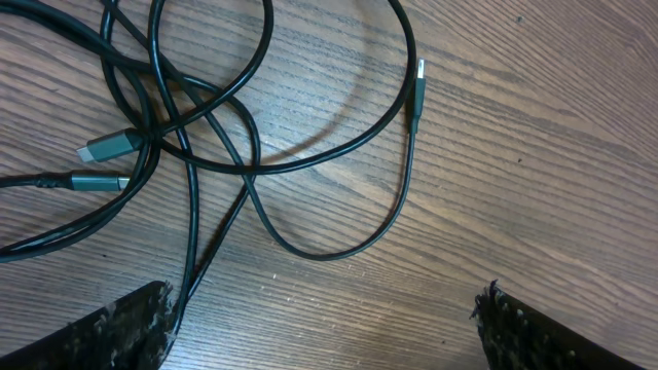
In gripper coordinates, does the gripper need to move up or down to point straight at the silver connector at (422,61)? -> It's up in the gripper's frame.
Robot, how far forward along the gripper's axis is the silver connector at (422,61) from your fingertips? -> 181 millimetres or so.
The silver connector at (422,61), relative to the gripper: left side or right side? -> Hmm, right.
